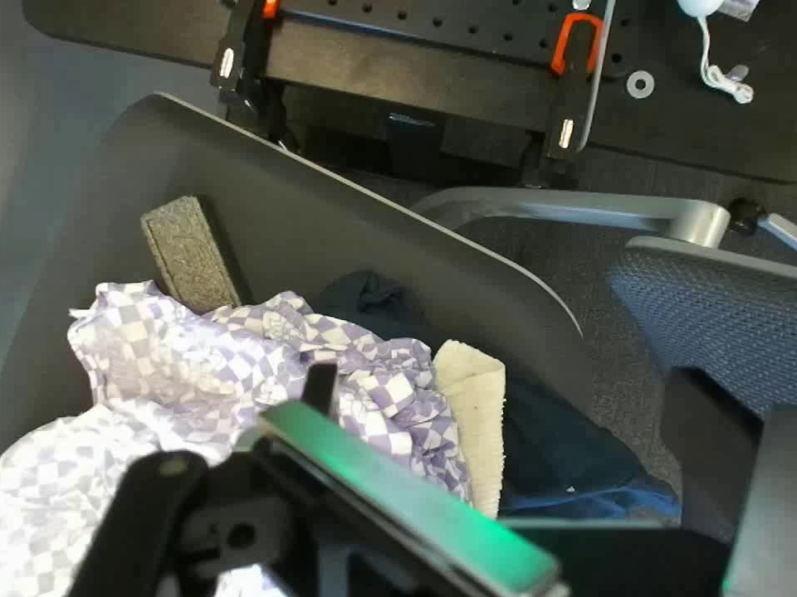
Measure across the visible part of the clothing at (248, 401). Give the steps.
True size ~ 34.2 cm
Edge pixels: (0, 458), (430, 360)
Apparent size = sqrt((430 - 0)**2 + (458 - 360)**2) = 441 px
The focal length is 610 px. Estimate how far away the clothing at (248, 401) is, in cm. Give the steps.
Depth = focal length * true size / apparent size = 610 * 34.2 / 441 = 47.3 cm
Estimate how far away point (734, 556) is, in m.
0.081
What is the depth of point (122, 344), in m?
0.456
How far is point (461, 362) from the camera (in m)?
0.442
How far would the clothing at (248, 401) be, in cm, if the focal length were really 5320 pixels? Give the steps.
Depth = focal length * true size / apparent size = 5320 * 34.2 / 441 = 412.6 cm
